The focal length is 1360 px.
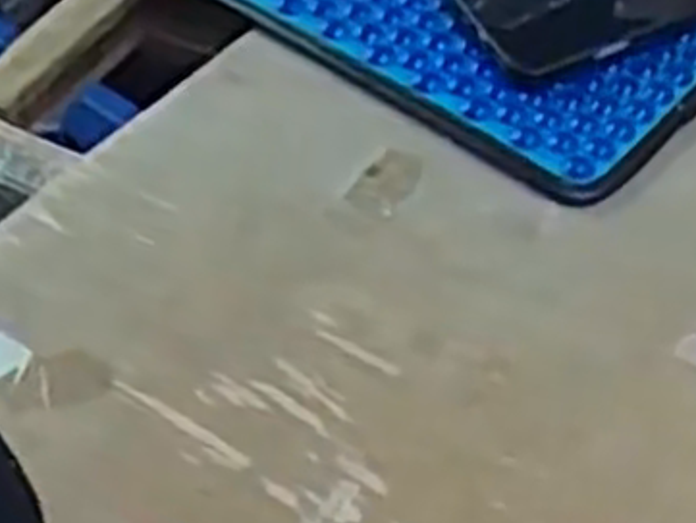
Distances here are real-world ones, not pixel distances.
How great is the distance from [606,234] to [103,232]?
22.6 centimetres

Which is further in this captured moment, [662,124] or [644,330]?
[662,124]

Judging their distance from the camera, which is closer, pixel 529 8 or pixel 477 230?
pixel 477 230

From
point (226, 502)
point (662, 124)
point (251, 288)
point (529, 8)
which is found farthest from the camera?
point (529, 8)

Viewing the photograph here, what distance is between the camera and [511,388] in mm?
562

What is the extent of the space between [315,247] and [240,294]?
0.136ft

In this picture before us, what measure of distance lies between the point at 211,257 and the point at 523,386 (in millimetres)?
151

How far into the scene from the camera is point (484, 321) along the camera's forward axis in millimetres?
580

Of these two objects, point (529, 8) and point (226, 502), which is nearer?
point (226, 502)

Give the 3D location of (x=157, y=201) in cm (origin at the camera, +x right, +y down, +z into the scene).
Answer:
(-8.6, -2.7, 63.1)

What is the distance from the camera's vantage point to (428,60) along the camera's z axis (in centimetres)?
67.7

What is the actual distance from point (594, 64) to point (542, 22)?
11.6 cm

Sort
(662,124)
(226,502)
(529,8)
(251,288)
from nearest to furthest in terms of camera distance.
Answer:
(226,502) < (251,288) < (662,124) < (529,8)

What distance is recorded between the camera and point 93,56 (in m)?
0.769

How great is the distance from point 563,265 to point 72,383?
0.708 ft

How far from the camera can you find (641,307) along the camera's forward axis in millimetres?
582

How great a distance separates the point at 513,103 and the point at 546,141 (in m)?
0.029

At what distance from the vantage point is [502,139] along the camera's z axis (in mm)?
650

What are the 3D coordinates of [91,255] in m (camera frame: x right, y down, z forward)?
(-0.111, -0.002, 0.610)

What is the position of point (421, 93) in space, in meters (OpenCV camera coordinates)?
(0.036, -0.082, 0.670)

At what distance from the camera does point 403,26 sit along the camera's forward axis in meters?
0.695

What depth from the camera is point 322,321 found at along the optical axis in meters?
0.585

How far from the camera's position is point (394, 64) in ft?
2.235
